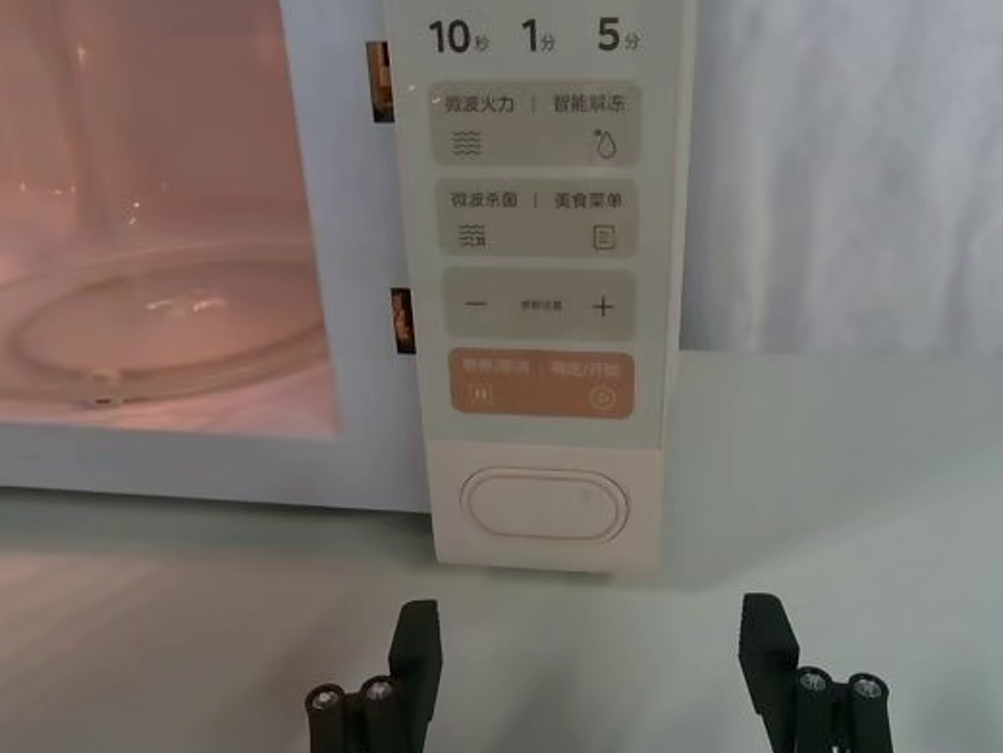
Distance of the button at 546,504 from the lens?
Around 0.260 metres.
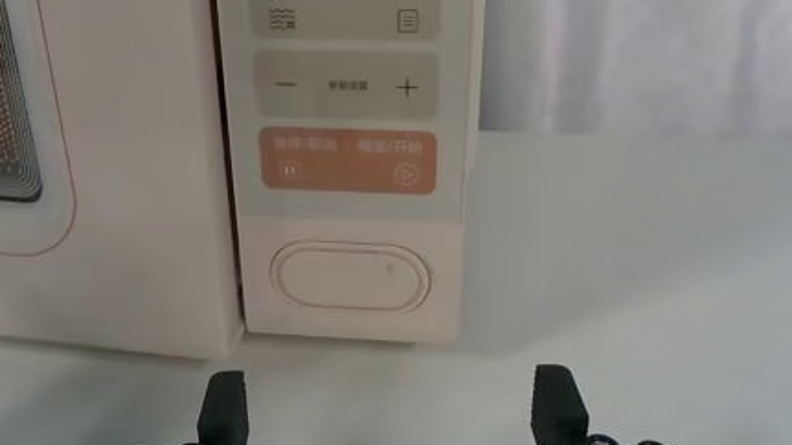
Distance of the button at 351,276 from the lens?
Around 0.260 metres.
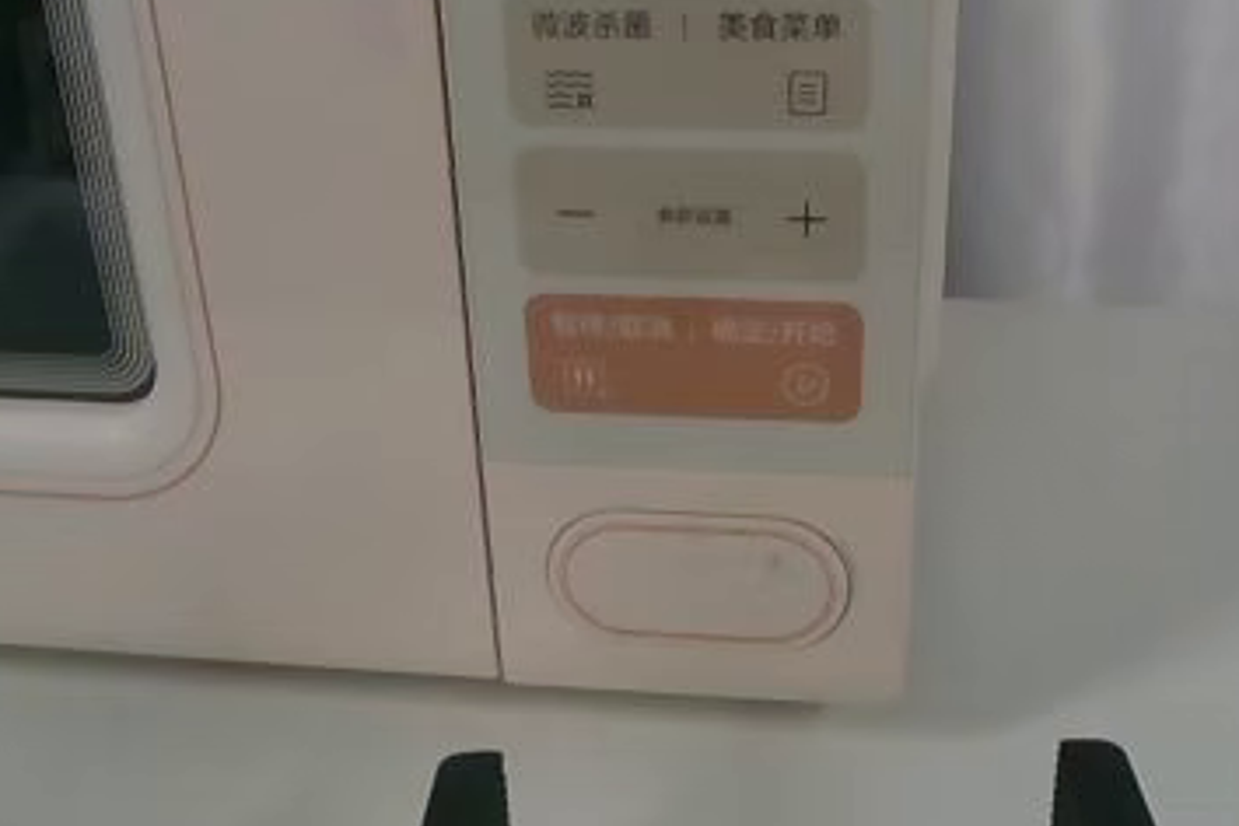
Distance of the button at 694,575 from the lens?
Around 0.260 metres.
